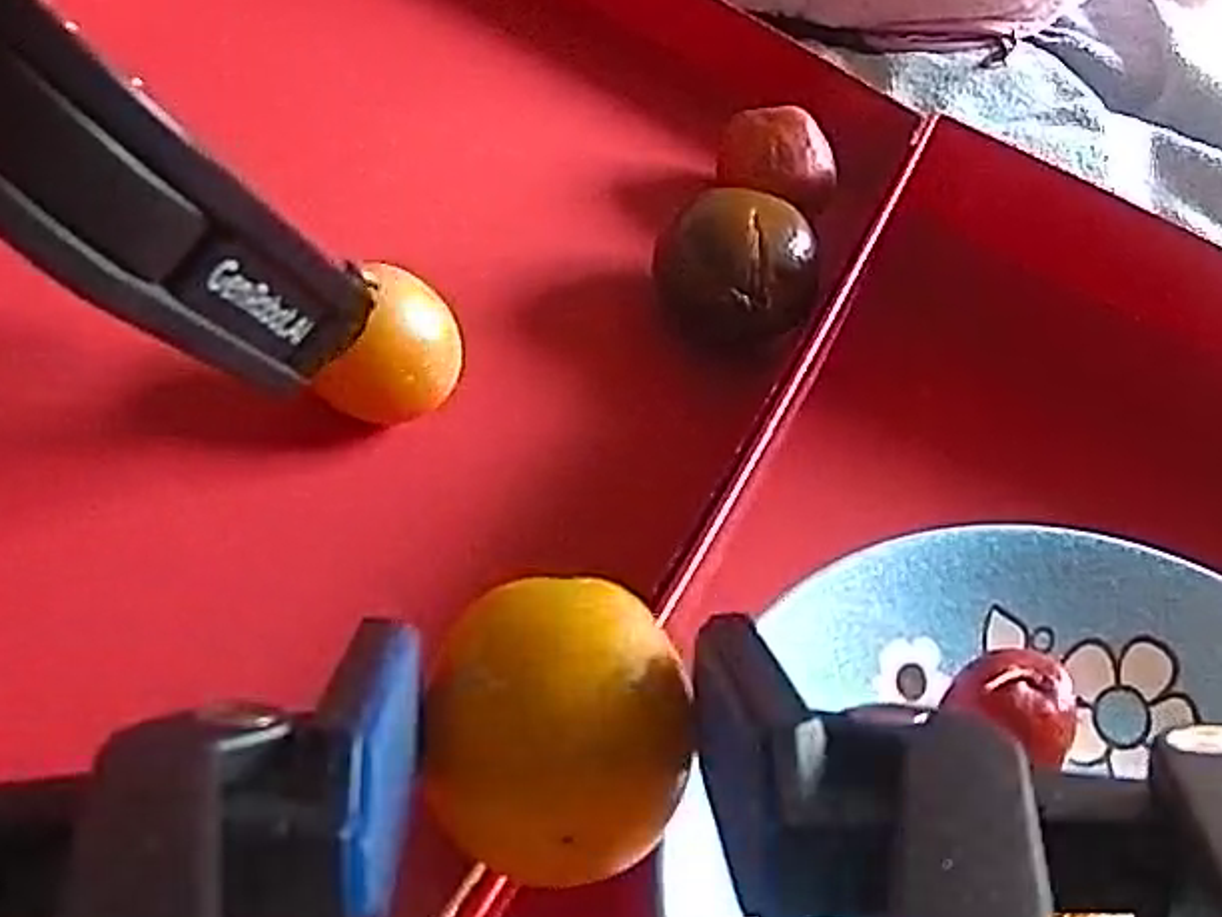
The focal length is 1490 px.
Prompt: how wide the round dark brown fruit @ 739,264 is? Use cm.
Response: 3.9

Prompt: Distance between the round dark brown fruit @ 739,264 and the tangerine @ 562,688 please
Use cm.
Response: 21.3

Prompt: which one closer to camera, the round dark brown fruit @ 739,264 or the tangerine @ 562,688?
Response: tangerine

